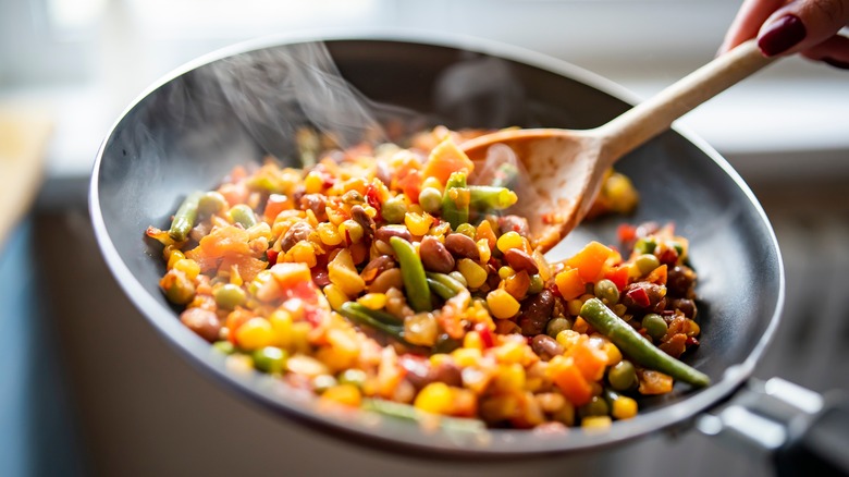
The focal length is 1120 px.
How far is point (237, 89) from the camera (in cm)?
45.9
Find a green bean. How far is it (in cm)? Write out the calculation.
Position in the image: (638, 344)
Edge pixels: (581, 307), (704, 386)
Apparent size = sqrt((704 - 581)^2 + (386 - 307)^2) = 146 px
True size: about 5.2 cm
Depth = focal length * true size / apparent size = 1120 * 5.2 / 146 = 39.9 cm
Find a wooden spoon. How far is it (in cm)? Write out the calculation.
Position in the image: (604, 145)
Edge pixels: (519, 195), (759, 51)
Apparent size = sqrt((759 - 519)^2 + (195 - 51)^2) = 280 px
True size: about 11.2 cm
Depth = focal length * true size / apparent size = 1120 * 11.2 / 280 = 44.8 cm
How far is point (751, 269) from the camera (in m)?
0.42
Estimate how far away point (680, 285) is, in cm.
43.3
